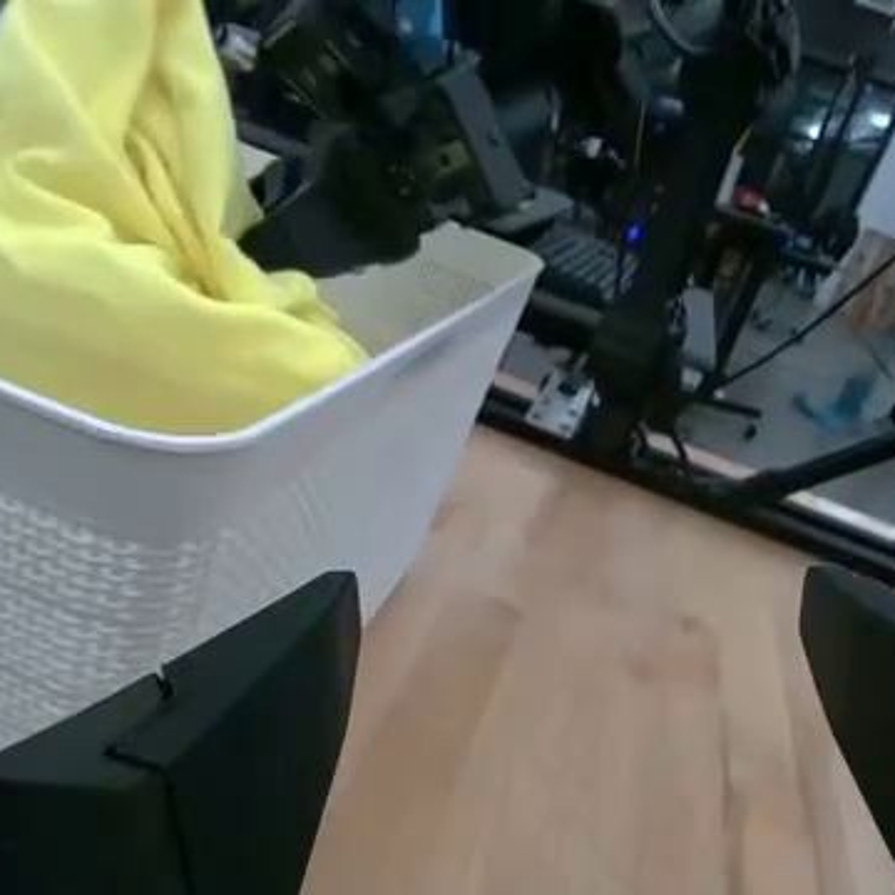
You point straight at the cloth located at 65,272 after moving 14.1cm left and 2.6cm up.
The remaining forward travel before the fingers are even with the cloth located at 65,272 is 14.6cm.
